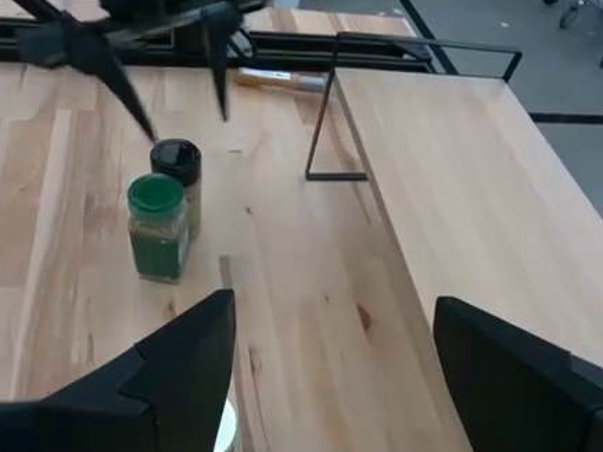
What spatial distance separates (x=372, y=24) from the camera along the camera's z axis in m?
0.824

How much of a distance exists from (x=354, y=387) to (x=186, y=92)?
44.1cm

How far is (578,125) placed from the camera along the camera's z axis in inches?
86.87

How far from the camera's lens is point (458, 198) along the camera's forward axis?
36.5 cm

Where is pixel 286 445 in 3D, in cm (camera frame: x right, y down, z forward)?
(-1.2, 18.0, 36.3)

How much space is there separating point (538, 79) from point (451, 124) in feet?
7.790

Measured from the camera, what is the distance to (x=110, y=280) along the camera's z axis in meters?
0.424

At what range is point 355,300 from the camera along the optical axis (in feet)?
1.511

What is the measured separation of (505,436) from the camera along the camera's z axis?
0.077 meters

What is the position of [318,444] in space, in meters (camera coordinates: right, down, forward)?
(0.014, 0.181, 0.368)

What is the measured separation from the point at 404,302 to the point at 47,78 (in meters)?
0.528

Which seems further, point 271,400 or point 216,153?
point 216,153

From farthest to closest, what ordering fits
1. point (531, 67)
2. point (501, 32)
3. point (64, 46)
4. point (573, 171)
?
point (501, 32) > point (531, 67) > point (573, 171) > point (64, 46)

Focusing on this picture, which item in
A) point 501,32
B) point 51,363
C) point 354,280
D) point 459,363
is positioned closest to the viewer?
point 459,363

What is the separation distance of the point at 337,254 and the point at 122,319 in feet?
0.745

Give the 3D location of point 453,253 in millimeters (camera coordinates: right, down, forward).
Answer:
(111, 20, 329)

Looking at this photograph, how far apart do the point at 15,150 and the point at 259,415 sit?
398 millimetres

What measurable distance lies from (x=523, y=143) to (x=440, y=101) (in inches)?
3.46

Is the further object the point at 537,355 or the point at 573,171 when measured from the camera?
the point at 573,171

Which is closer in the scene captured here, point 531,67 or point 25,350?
point 25,350

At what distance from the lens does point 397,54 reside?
751 mm

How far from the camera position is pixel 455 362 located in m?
0.095

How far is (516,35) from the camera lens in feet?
8.768
